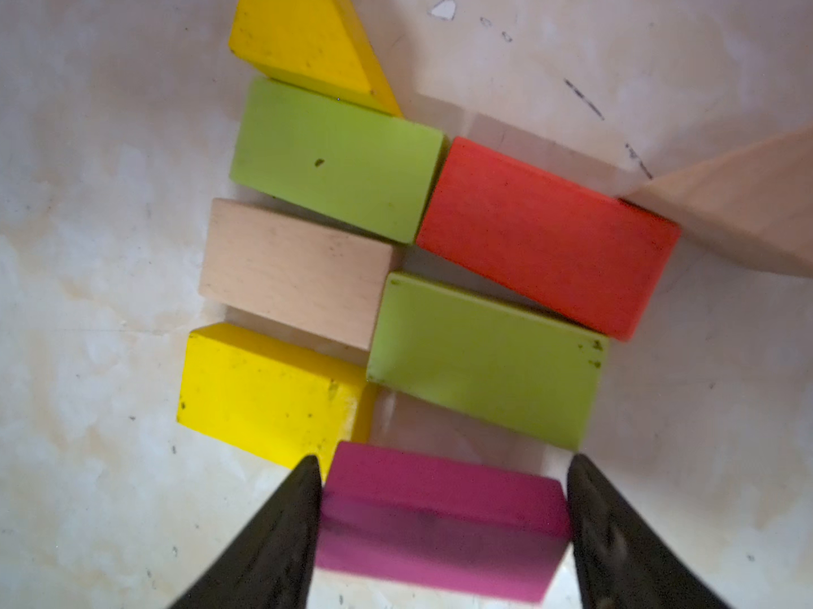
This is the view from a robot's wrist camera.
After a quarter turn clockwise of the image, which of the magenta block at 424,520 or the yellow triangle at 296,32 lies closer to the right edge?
The yellow triangle
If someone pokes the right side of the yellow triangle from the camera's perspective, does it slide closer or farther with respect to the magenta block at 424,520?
Farther
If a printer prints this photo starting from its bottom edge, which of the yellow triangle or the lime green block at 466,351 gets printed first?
The lime green block
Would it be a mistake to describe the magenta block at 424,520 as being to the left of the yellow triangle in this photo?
Yes
